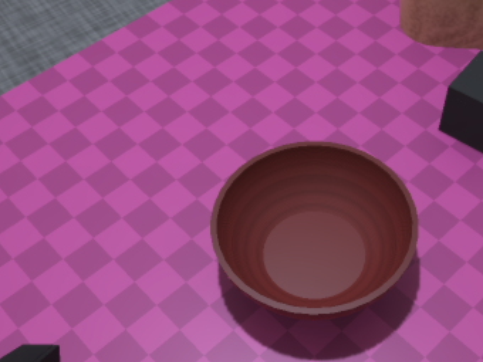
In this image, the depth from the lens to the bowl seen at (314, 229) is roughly 35 centimetres.
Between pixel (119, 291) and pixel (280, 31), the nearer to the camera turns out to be pixel (119, 291).
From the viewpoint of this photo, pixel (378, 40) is 44 centimetres away.
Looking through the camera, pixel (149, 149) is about 40 centimetres away.
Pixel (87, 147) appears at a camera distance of 41 centimetres.
